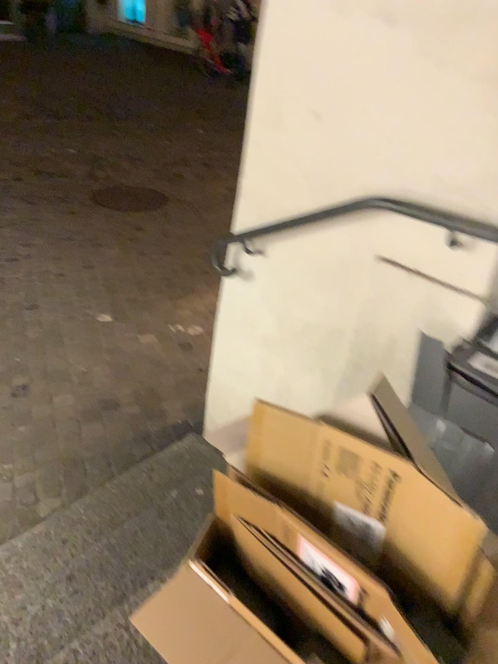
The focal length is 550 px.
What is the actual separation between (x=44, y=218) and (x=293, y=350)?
12.2 feet

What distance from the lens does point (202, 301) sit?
3.63 metres

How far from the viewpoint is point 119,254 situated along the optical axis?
4.30m

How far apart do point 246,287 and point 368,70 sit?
0.82 metres

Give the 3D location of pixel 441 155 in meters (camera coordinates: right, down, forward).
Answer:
(0.47, -0.41, 1.35)

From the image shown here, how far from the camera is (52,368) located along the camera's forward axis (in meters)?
2.90

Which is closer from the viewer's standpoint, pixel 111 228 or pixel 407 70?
pixel 407 70

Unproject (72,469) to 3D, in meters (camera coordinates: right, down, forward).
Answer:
(-0.72, 0.60, 2.27)

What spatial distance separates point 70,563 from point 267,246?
46.2 inches

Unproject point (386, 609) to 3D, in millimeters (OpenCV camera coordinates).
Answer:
(197, 405, 783)

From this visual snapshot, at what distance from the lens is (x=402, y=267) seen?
1.49 m

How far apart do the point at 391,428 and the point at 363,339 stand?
26.3 inches

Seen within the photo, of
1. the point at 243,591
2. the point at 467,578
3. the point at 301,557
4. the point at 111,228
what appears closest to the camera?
the point at 467,578

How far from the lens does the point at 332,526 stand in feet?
3.18

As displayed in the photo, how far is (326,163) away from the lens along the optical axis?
62.8 inches

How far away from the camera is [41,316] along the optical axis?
3.35 m

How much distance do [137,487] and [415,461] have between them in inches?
57.0

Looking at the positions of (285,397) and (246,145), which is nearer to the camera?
(246,145)

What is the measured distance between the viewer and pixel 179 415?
105 inches

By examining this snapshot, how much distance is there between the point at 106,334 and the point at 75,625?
78.8 inches

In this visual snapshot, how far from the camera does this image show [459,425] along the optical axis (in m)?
1.28

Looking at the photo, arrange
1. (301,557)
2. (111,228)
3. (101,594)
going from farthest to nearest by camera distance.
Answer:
(111,228)
(101,594)
(301,557)

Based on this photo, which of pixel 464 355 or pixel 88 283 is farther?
pixel 88 283
